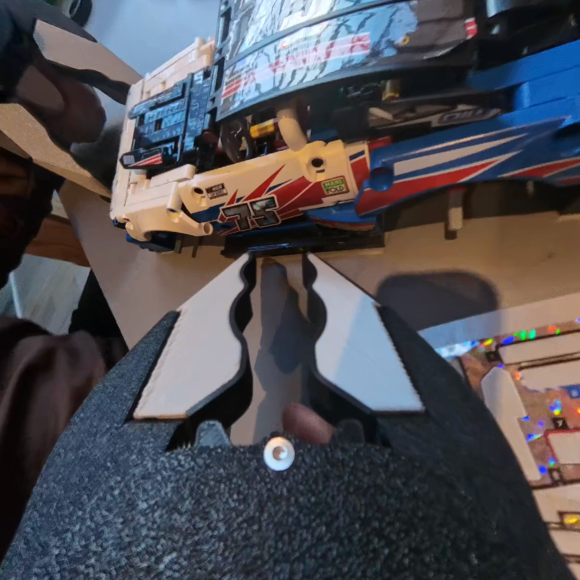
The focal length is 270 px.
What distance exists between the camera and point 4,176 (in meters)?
0.278

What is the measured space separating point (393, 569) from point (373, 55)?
0.391 feet

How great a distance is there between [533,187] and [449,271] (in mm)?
45

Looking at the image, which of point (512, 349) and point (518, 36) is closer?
point (518, 36)

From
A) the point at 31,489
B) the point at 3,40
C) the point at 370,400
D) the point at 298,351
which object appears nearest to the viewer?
the point at 370,400

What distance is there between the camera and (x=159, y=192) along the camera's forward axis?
0.492 feet

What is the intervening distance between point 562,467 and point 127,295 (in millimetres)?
279

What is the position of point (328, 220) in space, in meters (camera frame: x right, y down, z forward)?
(0.018, -0.032, 0.124)

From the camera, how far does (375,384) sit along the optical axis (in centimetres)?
7.1

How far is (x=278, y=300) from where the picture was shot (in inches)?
6.33

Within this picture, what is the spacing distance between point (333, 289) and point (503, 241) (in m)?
0.074

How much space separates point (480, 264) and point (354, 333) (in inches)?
2.82

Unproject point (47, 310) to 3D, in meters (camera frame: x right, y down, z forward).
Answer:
(-1.792, 0.150, 1.929)

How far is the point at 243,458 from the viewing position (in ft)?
0.169

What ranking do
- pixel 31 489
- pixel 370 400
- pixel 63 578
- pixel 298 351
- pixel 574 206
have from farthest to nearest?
1. pixel 31 489
2. pixel 298 351
3. pixel 574 206
4. pixel 370 400
5. pixel 63 578

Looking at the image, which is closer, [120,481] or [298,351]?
[120,481]

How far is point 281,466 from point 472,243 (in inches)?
4.63

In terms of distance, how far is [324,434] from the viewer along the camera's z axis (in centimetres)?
12.8

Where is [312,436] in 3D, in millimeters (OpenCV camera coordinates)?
(10, 69, 130)

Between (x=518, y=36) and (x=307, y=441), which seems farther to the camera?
(x=307, y=441)

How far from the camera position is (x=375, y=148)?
102 mm

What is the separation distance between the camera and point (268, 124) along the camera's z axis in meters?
0.118

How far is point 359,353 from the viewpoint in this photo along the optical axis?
7.9cm
